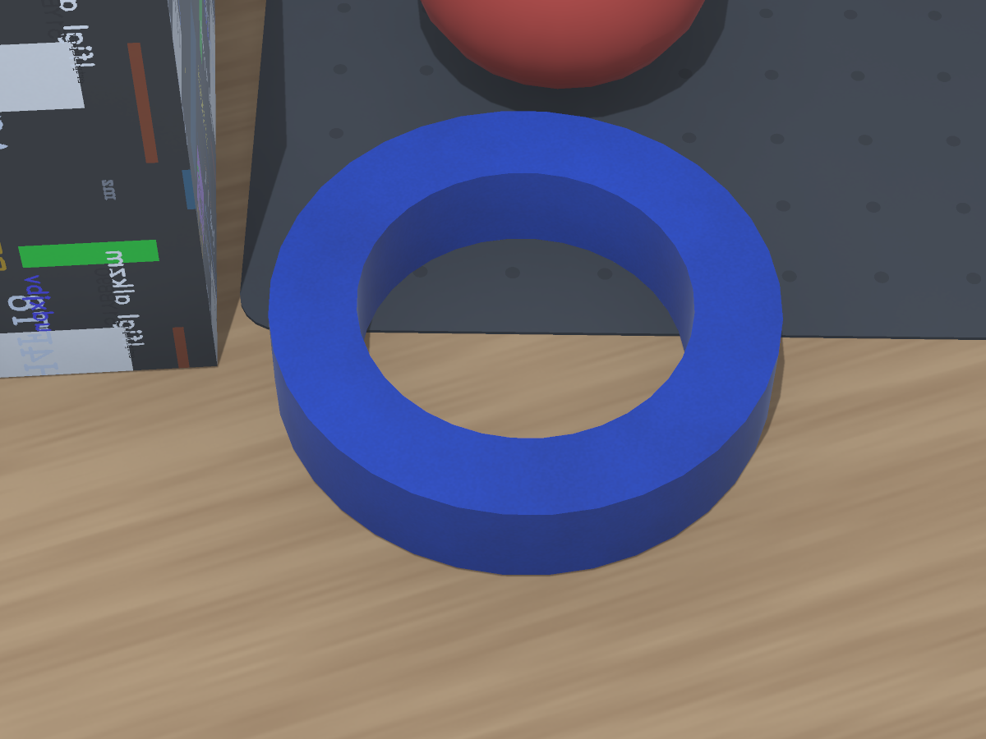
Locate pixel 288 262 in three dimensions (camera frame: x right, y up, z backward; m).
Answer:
(-0.046, 0.024, -0.536)

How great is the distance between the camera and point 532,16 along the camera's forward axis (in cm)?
55.6

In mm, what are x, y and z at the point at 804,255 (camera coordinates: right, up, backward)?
(75, 27, -570)

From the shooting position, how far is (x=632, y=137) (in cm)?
56.0

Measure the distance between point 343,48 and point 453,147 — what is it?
0.220 feet

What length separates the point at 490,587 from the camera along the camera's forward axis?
1.689ft

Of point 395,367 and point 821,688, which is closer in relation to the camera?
point 821,688

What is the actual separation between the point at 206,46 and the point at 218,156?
3.0cm

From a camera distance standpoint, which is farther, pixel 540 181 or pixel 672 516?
pixel 540 181

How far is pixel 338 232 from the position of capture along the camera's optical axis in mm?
542

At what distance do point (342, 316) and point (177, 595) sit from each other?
7.2 centimetres

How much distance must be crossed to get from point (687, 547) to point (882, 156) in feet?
0.418

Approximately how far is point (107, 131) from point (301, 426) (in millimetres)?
80

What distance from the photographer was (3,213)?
50.0cm

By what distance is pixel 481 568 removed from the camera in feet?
1.690

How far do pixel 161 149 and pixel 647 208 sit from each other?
0.120 metres

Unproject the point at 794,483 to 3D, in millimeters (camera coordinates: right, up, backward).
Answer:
(68, -26, -532)

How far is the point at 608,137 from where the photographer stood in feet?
1.838

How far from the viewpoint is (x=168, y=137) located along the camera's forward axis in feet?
1.592

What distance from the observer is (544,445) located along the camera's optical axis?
50.7 cm

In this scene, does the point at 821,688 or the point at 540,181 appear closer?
the point at 821,688
